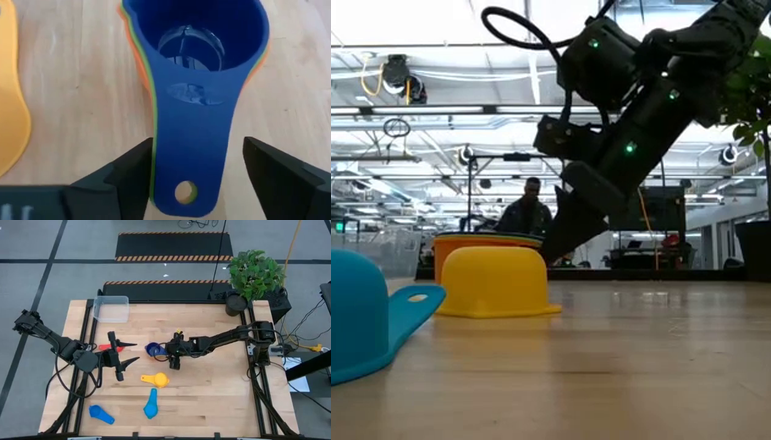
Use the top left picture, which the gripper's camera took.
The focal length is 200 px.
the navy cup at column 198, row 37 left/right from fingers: 3 mm right
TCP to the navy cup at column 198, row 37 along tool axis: 57 mm
